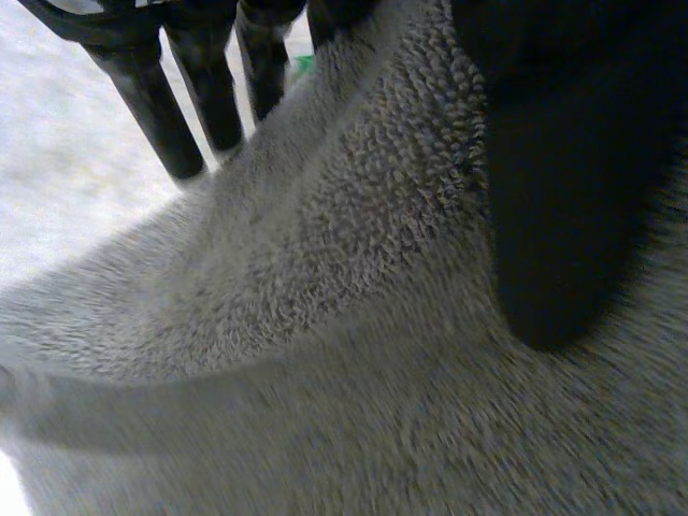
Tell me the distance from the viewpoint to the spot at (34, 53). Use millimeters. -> 589
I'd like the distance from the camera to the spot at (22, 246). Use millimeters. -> 542
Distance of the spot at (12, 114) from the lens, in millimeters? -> 552
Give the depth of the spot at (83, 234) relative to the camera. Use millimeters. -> 620
